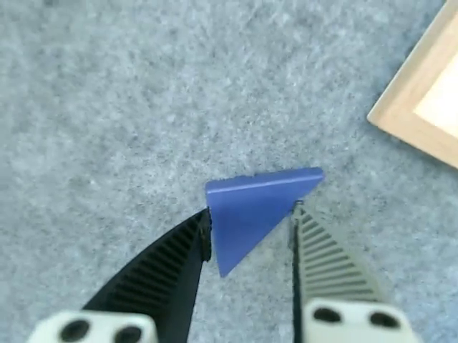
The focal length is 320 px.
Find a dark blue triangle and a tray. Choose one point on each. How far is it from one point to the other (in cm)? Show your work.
Dark blue triangle: at (250, 208), depth ~ 12.9 cm
Tray: at (408, 101), depth ~ 11.4 cm
Offset across the image ~ 6.7 cm
Depth offset = 12.9 - 11.4 = 1.5 cm
Straight-line distance = sqrt(offset across the image**2 + depth offset**2) = sqrt(6.7**2 + 1.5**2) = 6.9 cm
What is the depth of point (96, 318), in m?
0.074
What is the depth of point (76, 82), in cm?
10.8
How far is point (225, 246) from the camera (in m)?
0.138
